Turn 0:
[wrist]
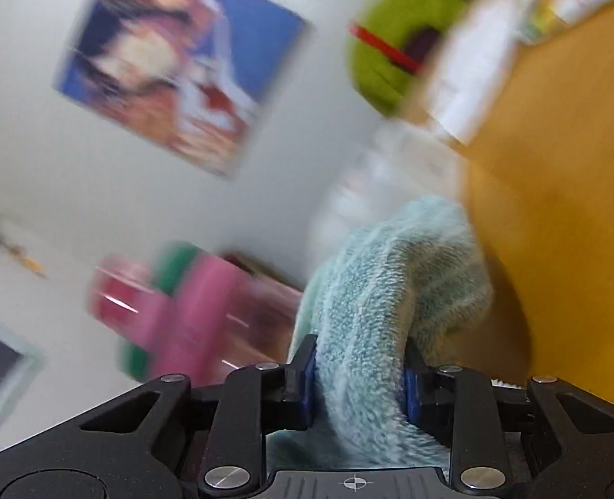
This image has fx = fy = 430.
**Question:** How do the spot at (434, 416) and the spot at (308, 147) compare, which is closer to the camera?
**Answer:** The nearer one is the spot at (434, 416).

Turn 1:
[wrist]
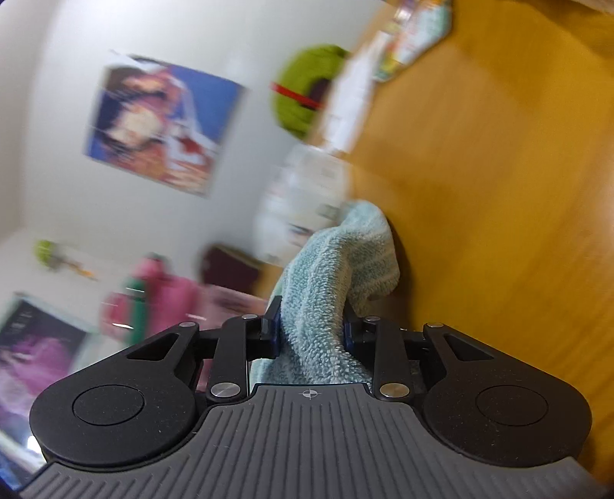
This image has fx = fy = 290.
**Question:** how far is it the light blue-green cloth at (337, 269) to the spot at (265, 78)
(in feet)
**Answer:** ~5.1 feet

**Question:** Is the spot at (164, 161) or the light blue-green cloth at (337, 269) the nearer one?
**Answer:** The light blue-green cloth at (337, 269) sits closer.

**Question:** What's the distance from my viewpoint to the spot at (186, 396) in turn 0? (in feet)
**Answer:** Looks like 0.3 feet.

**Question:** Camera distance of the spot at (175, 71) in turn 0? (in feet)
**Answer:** About 5.1 feet.

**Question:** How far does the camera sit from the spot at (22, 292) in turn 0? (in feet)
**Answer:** That's 5.4 feet.

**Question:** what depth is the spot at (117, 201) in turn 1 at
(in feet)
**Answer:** 5.1 feet from the camera.

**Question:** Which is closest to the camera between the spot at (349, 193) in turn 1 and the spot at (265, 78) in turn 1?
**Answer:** It looks like the spot at (349, 193) in turn 1 is nearer.

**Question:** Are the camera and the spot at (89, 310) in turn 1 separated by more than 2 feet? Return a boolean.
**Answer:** true

